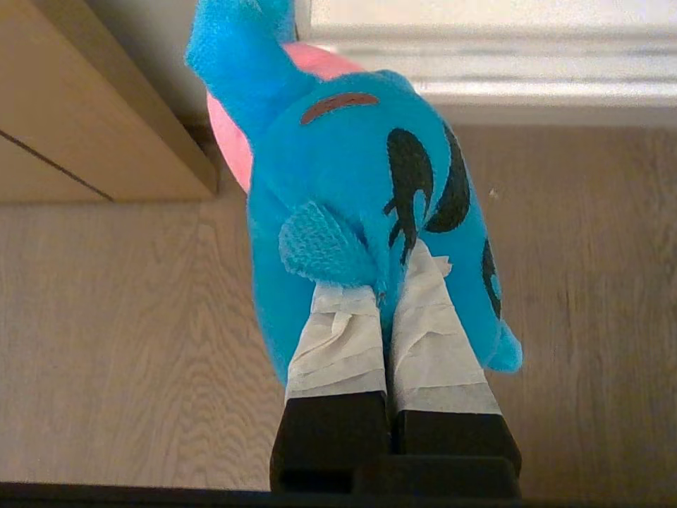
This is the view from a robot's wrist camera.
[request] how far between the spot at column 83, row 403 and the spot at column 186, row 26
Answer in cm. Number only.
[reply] 50.6
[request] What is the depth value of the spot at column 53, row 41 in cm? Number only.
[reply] 31.5
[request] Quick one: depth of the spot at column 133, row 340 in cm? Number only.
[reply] 63.2
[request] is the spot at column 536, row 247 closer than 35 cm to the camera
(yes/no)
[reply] no
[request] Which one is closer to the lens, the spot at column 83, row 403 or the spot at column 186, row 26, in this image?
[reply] spot at column 186, row 26
